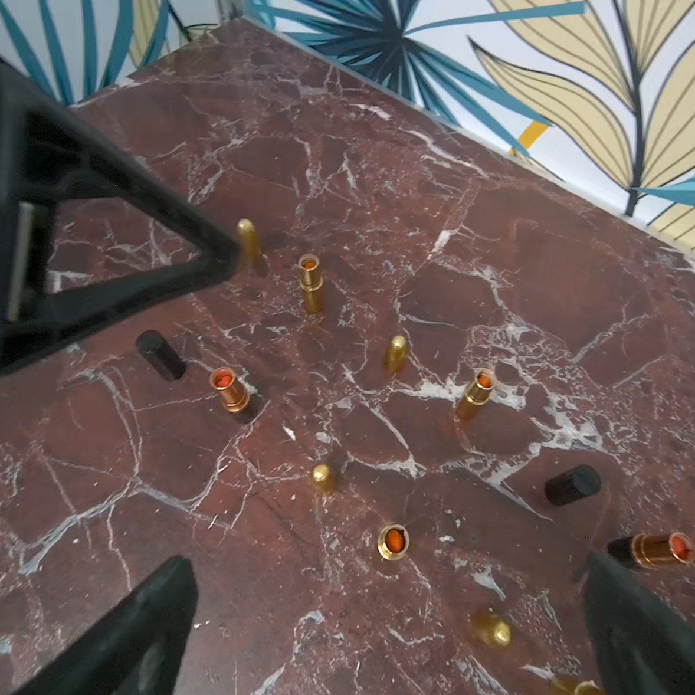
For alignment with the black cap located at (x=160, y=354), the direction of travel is left.
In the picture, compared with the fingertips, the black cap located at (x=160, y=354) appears higher.
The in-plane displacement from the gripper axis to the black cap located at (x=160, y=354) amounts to 17.6 cm left and 5.2 cm down.
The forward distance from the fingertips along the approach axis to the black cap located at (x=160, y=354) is 20.9 cm.
